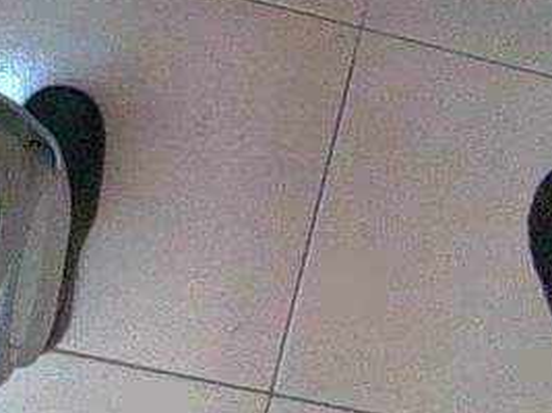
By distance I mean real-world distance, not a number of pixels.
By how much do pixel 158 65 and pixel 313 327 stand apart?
24.1 centimetres

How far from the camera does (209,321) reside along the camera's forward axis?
65.5 cm

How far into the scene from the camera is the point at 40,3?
0.589m

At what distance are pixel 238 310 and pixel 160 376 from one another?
8.1 cm

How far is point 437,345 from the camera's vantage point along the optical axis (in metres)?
0.698

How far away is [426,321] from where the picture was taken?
0.693 metres

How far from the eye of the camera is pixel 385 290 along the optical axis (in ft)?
2.241

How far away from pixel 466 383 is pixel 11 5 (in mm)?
468

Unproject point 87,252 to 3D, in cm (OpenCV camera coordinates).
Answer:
(-14.5, 3.5, 63.1)

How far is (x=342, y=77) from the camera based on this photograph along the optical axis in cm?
63.8

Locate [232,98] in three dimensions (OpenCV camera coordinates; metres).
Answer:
(-0.034, -0.083, 0.627)

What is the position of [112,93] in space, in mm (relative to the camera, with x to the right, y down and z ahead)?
(-124, -85, 613)

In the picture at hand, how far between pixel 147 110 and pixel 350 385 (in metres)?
0.276

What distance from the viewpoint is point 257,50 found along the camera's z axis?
2.044 feet

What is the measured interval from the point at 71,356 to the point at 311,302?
0.633 feet

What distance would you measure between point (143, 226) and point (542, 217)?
1.799 feet

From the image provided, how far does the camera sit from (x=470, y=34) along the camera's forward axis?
25.66 inches

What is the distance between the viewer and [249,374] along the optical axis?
670mm
